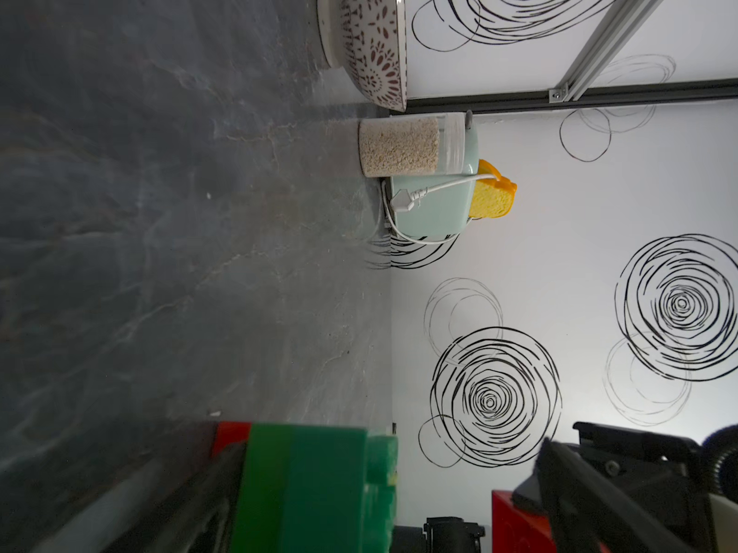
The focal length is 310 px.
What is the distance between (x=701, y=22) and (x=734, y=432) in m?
0.696

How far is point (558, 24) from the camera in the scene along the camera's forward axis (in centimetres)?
51.3

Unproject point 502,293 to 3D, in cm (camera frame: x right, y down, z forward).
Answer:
(32.1, 3.8, 71.7)

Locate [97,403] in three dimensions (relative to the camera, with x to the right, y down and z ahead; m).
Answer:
(-0.061, 0.027, 0.075)

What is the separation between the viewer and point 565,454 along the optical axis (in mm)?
79

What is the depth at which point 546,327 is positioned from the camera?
2.293 ft

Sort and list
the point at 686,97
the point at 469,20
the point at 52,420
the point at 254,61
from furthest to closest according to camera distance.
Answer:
the point at 686,97 > the point at 469,20 > the point at 254,61 > the point at 52,420

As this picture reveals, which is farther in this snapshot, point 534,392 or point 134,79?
point 534,392

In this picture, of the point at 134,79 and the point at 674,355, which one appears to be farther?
the point at 674,355

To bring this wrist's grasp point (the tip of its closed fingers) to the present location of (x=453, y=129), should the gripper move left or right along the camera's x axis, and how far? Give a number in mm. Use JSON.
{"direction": "right", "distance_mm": 90}

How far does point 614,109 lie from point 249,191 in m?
0.889

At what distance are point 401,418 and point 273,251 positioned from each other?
0.701 meters

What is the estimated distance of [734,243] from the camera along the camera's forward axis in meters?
0.633

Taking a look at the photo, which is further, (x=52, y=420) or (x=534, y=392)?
(x=534, y=392)

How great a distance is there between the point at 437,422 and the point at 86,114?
0.796 meters

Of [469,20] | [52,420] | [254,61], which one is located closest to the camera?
[52,420]

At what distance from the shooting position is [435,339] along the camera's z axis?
743 mm

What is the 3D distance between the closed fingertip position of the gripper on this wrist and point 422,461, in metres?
0.761

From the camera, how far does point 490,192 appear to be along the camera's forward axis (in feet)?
1.806

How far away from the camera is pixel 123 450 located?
80 millimetres

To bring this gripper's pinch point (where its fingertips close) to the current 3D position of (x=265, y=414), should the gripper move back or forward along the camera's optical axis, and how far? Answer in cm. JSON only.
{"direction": "forward", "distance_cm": 5.4}

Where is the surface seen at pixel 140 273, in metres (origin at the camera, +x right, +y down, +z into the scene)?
(-0.059, -0.001, 0.086)

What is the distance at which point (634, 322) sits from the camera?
0.667 meters

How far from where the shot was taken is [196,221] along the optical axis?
0.348 ft

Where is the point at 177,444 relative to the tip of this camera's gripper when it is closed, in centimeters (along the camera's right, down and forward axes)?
(-6.4, -0.4, 0.2)

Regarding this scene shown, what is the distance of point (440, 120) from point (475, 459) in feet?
2.339

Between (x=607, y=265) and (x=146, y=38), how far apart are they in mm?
851
